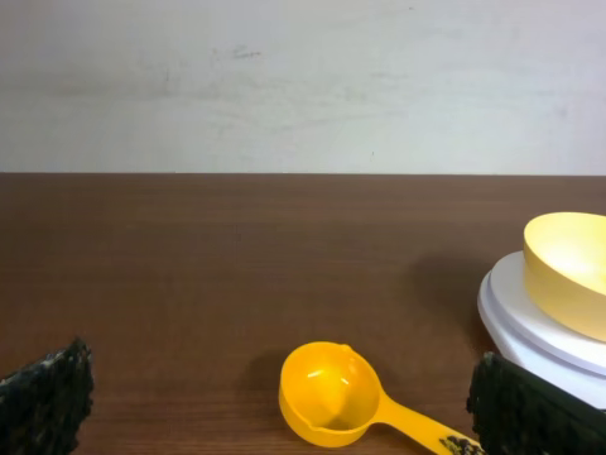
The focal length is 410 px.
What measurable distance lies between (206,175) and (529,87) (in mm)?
477

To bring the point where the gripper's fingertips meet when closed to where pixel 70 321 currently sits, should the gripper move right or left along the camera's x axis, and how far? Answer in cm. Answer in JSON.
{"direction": "left", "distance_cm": 19.5}

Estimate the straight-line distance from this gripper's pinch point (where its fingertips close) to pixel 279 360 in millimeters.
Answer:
231

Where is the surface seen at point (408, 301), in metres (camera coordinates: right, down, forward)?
(0.096, 0.068, 0.379)

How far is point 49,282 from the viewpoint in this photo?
1.268 ft

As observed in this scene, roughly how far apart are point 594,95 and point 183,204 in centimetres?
59.0

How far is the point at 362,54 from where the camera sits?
0.548m

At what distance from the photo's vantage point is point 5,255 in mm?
421

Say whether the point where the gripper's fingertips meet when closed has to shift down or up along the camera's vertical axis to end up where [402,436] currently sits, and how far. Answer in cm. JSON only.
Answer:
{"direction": "down", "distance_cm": 10.0}

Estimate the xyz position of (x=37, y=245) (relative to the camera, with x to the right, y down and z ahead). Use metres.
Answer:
(-0.294, 0.020, 0.440)

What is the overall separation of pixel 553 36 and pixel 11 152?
2.552 ft

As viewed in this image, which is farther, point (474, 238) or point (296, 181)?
point (296, 181)

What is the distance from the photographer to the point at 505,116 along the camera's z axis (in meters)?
0.597

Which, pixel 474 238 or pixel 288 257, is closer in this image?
pixel 288 257

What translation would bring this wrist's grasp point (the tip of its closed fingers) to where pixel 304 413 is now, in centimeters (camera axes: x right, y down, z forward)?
(0.5, 9.0, 17.6)

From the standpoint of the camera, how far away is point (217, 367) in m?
0.307

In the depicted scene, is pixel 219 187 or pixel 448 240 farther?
pixel 219 187

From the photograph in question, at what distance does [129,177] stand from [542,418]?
614mm

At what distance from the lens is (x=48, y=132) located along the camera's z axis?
0.580m

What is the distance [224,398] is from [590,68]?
62.6 centimetres

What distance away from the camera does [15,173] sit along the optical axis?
0.603 m

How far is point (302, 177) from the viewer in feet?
2.016

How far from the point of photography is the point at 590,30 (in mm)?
544

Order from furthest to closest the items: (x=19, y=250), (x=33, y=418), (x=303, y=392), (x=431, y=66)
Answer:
(x=431, y=66), (x=19, y=250), (x=303, y=392), (x=33, y=418)

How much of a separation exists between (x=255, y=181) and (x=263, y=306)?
0.886 ft

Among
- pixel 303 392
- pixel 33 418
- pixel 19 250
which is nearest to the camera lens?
pixel 33 418

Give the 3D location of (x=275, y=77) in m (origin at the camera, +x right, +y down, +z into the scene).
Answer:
(-0.038, -0.204, 0.558)
